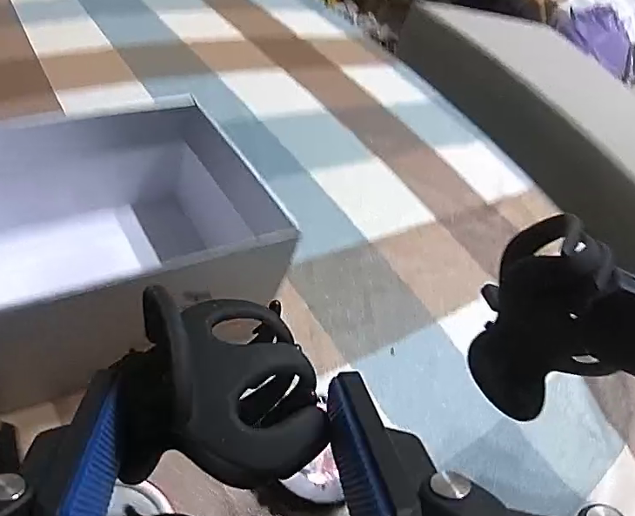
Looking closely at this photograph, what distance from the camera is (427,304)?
289 millimetres

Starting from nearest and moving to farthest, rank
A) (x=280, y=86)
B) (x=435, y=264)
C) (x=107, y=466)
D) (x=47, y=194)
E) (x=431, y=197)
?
(x=107, y=466), (x=47, y=194), (x=435, y=264), (x=431, y=197), (x=280, y=86)

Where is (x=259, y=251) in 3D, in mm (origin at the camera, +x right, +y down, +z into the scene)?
(-20, -2, 187)

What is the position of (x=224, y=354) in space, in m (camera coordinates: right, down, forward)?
(-0.019, 0.020, 0.111)

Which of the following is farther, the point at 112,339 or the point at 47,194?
the point at 47,194

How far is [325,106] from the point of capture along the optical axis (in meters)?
0.407

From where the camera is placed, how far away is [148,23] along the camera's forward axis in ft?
1.412

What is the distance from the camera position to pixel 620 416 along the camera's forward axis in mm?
278

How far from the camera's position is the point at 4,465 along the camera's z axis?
150mm

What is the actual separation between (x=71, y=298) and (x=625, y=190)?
448 mm

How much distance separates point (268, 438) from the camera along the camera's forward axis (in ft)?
0.344

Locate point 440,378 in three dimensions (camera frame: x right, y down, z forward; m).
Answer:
(0.062, 0.059, 0.256)

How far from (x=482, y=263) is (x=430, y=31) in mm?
336

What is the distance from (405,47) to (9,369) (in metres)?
0.552

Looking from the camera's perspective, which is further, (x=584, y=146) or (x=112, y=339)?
(x=584, y=146)

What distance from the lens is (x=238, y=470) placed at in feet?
0.327

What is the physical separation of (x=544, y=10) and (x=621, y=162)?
1.117 m

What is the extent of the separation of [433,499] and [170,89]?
34.6 cm

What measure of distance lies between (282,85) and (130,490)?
0.330 meters

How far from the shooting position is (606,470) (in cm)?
24.7

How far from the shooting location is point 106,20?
415 mm

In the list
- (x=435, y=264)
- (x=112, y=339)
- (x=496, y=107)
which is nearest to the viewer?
(x=112, y=339)

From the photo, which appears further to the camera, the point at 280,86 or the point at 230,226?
the point at 280,86
